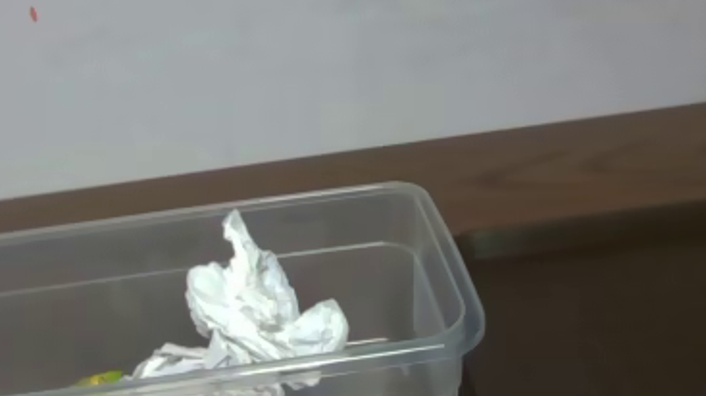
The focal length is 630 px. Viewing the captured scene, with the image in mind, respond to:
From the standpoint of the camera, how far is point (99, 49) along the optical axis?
563 millimetres

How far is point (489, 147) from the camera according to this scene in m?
0.604

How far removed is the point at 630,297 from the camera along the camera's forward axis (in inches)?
14.79

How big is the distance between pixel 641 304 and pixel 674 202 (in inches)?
5.61

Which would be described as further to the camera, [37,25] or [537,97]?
[537,97]

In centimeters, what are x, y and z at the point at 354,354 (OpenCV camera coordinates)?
(0.0, 5.5, 21.5)

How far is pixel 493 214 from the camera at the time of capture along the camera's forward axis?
490 mm

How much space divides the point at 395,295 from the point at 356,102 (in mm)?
304

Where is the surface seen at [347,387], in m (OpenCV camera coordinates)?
(-0.002, 0.069, 0.223)

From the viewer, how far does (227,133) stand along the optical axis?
609mm

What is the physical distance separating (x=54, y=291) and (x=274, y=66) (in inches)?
12.71

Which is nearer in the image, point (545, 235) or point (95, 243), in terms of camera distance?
point (95, 243)

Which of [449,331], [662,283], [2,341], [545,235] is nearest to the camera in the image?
[449,331]

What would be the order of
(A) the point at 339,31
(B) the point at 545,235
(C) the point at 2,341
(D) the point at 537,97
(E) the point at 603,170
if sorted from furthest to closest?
(D) the point at 537,97 → (A) the point at 339,31 → (E) the point at 603,170 → (B) the point at 545,235 → (C) the point at 2,341

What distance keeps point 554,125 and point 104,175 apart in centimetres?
44.8

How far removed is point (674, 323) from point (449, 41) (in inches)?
13.29

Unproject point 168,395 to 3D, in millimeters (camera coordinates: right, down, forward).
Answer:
(-64, 68, 210)

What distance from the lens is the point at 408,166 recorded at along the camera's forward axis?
22.94 inches

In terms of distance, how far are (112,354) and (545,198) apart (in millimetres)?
339

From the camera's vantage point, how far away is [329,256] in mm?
336

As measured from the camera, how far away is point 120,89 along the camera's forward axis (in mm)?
580

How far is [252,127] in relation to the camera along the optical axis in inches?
24.03

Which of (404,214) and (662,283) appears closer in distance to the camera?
(404,214)
